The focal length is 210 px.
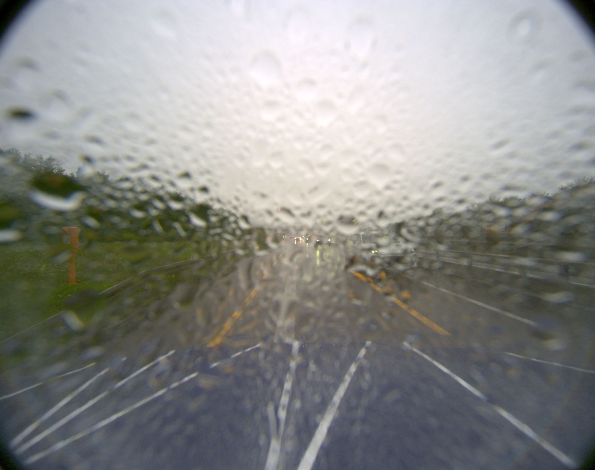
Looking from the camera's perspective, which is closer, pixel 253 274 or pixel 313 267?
pixel 253 274

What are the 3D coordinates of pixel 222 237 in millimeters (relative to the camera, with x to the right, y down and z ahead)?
(-21177, -61, 58216)

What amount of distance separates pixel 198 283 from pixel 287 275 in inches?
129

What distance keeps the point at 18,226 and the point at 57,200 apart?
833 cm

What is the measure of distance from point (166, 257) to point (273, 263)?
870cm

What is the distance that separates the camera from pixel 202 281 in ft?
25.7

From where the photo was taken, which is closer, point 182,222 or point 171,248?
point 171,248

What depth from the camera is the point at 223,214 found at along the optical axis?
61272 millimetres

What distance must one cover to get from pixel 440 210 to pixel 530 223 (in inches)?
1474

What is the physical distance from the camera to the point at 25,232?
24.5m

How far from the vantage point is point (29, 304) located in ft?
17.5

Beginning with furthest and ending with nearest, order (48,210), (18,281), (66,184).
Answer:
(66,184) > (48,210) > (18,281)

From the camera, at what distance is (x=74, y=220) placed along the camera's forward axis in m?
29.1

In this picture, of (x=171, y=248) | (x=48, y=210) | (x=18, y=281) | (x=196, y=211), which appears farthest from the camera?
(x=196, y=211)

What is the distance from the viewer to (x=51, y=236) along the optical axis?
26.9 m

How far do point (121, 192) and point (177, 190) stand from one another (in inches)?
702

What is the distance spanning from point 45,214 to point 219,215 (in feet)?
118

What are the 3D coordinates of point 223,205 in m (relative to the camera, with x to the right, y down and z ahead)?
(-22.62, -9.51, 62.64)

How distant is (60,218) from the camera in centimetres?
2837

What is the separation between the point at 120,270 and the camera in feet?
29.6

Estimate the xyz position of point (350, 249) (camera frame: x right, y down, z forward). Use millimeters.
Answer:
(2441, 587, 9788)

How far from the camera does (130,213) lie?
1434 inches

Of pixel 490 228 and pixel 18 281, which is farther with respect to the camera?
pixel 490 228
